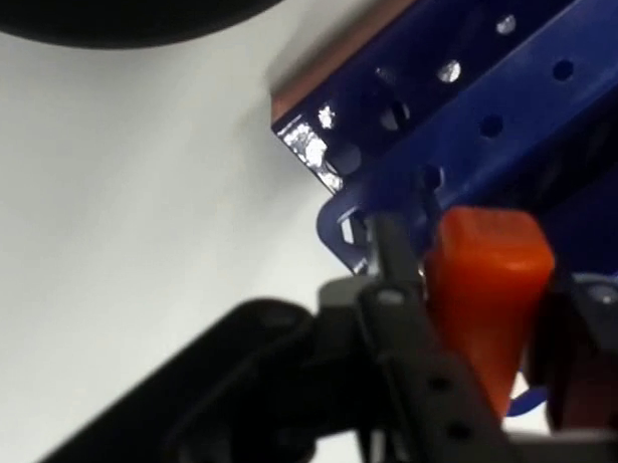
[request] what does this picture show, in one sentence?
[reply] it's a close-up of a dark gripper with an orange-red object at its fingers, next to glossy blue pieces with holes on a white surface.
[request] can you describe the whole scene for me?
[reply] a dark gripper reaches in from the bottom, with a bright orange-red block-like object between its blurry parts. behind it are shiny dark blue strips with holes punched in them, lying on a plain white surface. part of a black rounded object shows at the top left.
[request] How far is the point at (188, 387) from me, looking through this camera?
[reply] About 10.3cm.
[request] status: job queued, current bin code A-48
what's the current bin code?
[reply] it's A-48
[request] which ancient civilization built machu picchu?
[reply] machu picchu was built by the inca.
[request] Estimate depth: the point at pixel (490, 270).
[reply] I'd say 13.5cm.
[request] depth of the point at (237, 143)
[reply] Estimated at 29.5cm.
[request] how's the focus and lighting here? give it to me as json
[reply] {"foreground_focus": "blurry", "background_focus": "fairly sharp", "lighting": "bright reflections on shiny surfaces"}
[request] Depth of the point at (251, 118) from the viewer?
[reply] I'd estimate 29.1cm.
